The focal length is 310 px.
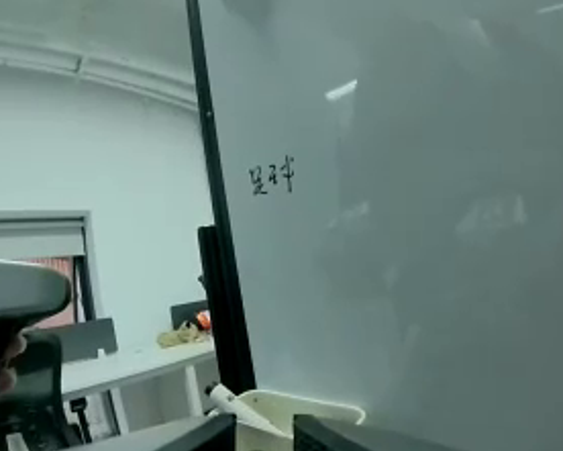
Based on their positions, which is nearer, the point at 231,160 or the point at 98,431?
the point at 231,160

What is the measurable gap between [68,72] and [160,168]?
1024 millimetres

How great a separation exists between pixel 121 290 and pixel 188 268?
23.02 inches

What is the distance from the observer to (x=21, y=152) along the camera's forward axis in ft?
5.625

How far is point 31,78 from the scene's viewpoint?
5.949ft

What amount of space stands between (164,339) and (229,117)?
6.351ft

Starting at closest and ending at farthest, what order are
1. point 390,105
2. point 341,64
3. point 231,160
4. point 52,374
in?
point 390,105, point 341,64, point 231,160, point 52,374

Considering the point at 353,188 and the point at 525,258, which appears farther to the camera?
the point at 353,188

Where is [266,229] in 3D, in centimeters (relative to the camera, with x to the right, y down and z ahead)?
(-1.3, 0.3, 26.4)

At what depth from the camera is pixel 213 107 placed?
1.012ft

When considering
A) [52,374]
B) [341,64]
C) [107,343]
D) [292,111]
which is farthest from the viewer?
[107,343]

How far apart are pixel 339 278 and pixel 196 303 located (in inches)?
89.36

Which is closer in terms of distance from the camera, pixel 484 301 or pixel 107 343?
pixel 484 301

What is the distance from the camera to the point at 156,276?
2.214 meters

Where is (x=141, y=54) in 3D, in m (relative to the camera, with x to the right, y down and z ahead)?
(-1.058, -1.373, 2.176)

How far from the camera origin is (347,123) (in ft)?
0.717

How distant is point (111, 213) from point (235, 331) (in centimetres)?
219.5

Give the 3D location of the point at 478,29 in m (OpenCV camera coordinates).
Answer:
(0.121, -0.124, 0.163)

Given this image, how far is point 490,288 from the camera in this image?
0.159 m

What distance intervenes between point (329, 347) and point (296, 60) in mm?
232

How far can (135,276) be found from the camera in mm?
2101

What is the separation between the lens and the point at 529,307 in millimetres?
145

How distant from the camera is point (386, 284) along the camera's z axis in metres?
0.199
